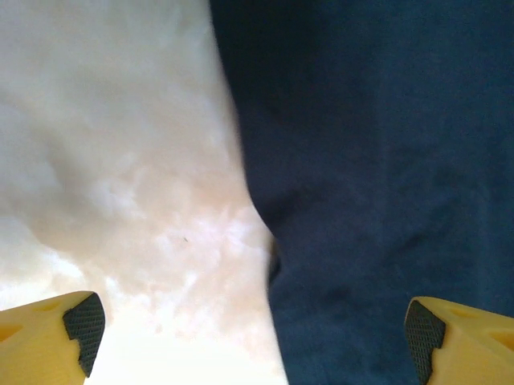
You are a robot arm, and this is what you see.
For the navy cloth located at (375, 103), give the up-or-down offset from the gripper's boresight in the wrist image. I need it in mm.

41 up

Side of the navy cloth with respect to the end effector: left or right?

right

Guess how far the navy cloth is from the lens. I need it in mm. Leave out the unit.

171

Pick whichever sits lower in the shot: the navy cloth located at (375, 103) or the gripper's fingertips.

the gripper's fingertips

